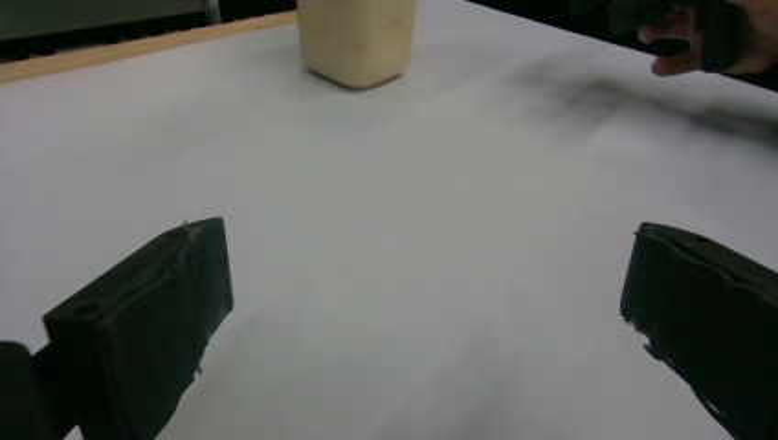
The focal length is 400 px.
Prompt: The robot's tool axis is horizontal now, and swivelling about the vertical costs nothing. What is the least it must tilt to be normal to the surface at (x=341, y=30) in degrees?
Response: 0°

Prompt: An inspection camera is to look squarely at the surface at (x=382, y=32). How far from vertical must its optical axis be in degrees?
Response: 88°

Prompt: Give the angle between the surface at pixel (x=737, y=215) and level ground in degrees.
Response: 0°

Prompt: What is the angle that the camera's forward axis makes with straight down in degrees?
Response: 48°

